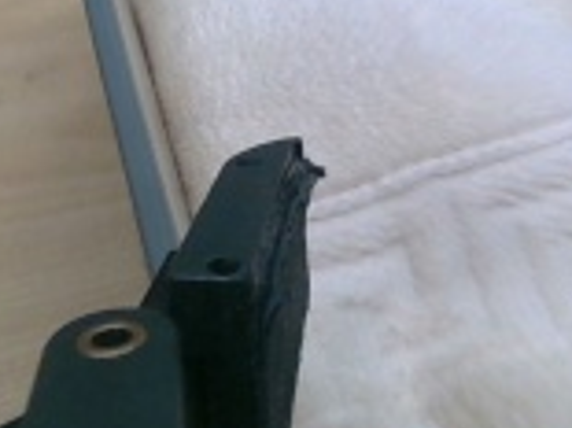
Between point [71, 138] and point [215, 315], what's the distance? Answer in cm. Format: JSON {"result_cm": 19.1}
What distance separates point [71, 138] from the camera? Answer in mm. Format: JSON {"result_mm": 255}
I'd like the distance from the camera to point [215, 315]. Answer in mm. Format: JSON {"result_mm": 76}
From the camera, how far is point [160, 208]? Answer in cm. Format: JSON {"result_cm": 11.9}
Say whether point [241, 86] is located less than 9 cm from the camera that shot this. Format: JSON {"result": false}
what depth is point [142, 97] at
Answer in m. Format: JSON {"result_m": 0.148}
